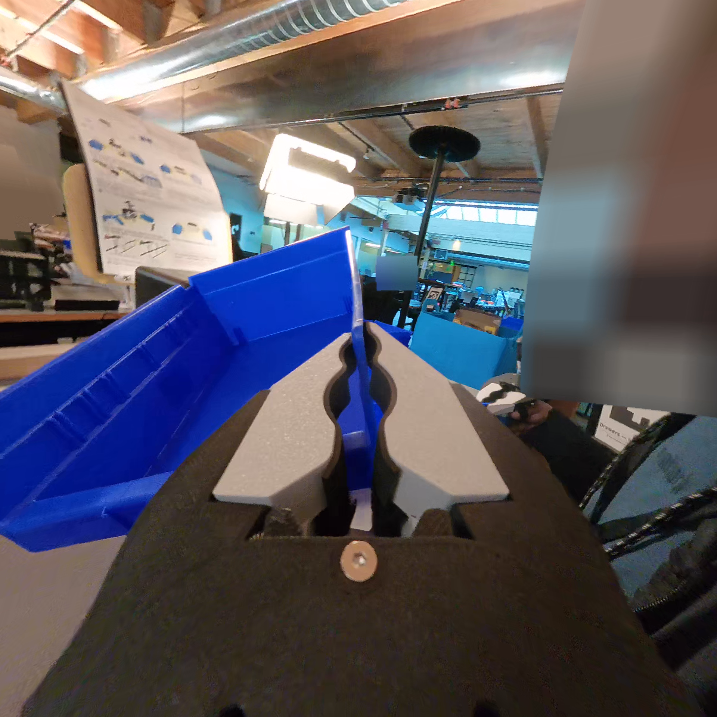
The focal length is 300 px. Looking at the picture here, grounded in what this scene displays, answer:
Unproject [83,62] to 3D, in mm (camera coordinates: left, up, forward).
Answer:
(3732, 4010, 4076)

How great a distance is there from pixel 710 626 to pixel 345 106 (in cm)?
382.6

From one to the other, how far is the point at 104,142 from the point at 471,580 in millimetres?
963

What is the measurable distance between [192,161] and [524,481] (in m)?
1.047

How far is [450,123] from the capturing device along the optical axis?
436.5cm

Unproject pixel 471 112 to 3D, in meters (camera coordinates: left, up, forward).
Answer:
(-1.504, 3.279, 4.005)

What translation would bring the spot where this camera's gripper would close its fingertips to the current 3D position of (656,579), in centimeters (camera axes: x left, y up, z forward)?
(-18.5, -15.3, 3.5)

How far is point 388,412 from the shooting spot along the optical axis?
0.280 feet

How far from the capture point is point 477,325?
1337 mm

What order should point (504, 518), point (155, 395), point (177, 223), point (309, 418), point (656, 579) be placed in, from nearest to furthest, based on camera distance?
point (504, 518)
point (309, 418)
point (656, 579)
point (155, 395)
point (177, 223)

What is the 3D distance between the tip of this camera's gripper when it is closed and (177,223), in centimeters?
80.1

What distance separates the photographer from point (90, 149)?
622 millimetres

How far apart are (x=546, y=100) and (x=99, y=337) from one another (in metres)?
5.024

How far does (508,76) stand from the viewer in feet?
6.776

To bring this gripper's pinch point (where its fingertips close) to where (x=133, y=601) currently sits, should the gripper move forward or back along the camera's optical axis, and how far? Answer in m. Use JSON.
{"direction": "back", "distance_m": 0.103}

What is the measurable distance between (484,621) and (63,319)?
2.000 m

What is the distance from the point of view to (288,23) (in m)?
2.099

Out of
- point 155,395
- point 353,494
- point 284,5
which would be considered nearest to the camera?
point 155,395

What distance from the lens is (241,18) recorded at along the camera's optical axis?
2.262 metres

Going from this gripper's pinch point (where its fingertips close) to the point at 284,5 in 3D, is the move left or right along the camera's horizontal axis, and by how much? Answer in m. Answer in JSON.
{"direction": "left", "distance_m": 0.497}

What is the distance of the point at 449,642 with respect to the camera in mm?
42

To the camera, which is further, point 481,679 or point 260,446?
point 260,446

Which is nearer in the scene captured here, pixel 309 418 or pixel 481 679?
pixel 481 679

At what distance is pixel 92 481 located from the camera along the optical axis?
0.188m

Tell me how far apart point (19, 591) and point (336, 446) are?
0.334m

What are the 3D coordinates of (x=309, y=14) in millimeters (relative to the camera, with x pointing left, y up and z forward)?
(326, 2271, 1985)

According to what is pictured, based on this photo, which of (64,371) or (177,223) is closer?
(64,371)
